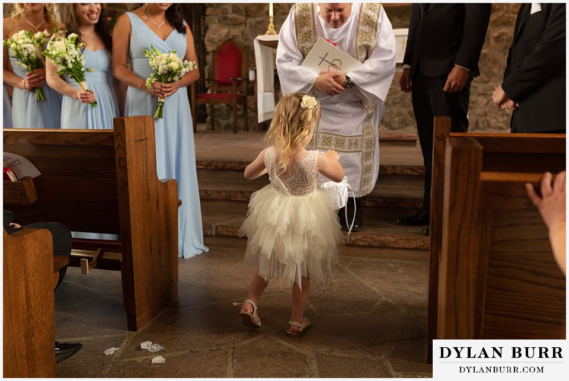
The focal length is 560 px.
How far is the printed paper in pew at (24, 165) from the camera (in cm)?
255.4
